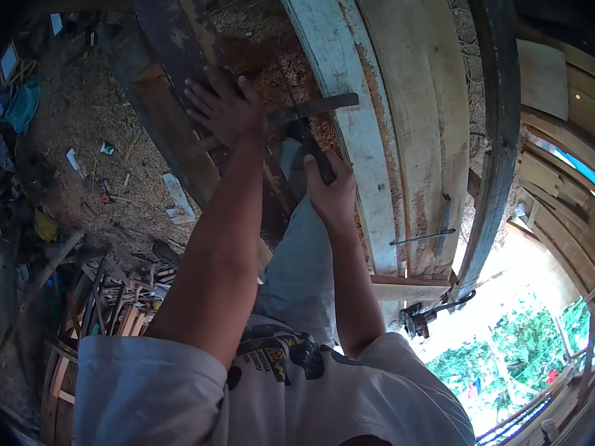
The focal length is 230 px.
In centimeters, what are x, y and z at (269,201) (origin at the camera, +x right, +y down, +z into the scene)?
(-7.1, -5.5, 57.7)

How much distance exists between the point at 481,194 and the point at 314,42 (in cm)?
76.2

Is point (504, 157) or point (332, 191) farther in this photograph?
point (504, 157)

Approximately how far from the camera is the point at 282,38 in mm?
623

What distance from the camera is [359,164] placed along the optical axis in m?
0.525

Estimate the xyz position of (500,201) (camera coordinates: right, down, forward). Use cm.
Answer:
(78.5, -9.2, 62.1)

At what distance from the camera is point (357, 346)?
0.358 meters

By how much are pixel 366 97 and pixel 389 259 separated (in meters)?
0.563

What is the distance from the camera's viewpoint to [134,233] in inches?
52.21

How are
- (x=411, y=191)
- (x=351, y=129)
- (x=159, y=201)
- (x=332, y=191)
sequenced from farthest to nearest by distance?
(x=159, y=201) > (x=411, y=191) > (x=351, y=129) > (x=332, y=191)

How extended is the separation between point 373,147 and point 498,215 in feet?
2.266

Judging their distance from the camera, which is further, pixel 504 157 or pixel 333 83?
pixel 504 157

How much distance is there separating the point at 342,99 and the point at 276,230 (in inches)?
14.77

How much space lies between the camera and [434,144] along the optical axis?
49.5 centimetres

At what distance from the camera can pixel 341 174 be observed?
1.138 feet

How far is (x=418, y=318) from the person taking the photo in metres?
1.044

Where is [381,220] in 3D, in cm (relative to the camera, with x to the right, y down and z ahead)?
(25.1, -0.9, 64.9)

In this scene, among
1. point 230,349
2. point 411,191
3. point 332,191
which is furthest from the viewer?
point 411,191

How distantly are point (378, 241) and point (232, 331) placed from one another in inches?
24.35

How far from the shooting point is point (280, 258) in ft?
1.773

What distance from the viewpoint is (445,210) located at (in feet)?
1.986

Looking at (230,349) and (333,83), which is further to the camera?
(333,83)

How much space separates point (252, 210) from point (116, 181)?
51.80 inches
